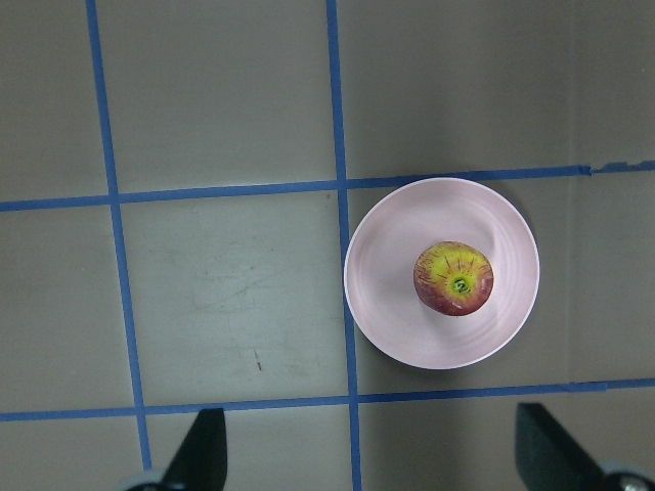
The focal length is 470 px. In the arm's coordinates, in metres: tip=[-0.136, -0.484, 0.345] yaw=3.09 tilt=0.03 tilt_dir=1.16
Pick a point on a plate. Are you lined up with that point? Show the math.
Plate: at (388, 307)
Going straight down, the gripper lands at: (346, 259)
Error right in the picture ~ 0.046 m
Error up in the picture ~ -0.056 m
Picture right, in the arm's axes = (cos(yaw), sin(yaw)) = (cos(3.09), sin(3.09)) = (-0.999, 0.052)
Picture up, in the arm's axes = (-sin(yaw), cos(yaw)) = (-0.052, -0.999)
Move = error right * picture right + error up * picture up = 0.046 * (-0.999, 0.052) + (-0.056) * (-0.052, -0.999) = (-0.043, 0.058) m
Goal = tip + move = (-0.136, -0.484) + (-0.043, 0.058) = (-0.179, -0.426) m
Length of the move = sqrt((-0.043)**2 + 0.058**2) = 0.072 m
Lined up (within 0.02 m)? 0.072 >= 0.02, so no
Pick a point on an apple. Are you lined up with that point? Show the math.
Apple: at (453, 278)
Going straight down, the gripper lands at: (346, 259)
Error right in the picture ~ 0.099 m
Error up in the picture ~ -0.011 m
Picture right, in the arm's axes = (cos(yaw), sin(yaw)) = (cos(3.09), sin(3.09)) = (-0.999, 0.052)
Picture up, in the arm's axes = (-sin(yaw), cos(yaw)) = (-0.052, -0.999)
Move = error right * picture right + error up * picture up = 0.099 * (-0.999, 0.052) + (-0.011) * (-0.052, -0.999) = (-0.098, 0.016) m
Goal = tip + move = (-0.136, -0.484) + (-0.098, 0.016) = (-0.234, -0.468) m
Length of the move = sqrt((-0.098)**2 + 0.016**2) = 0.099 m
Lined up (within 0.02 m)? 0.099 >= 0.02, so no
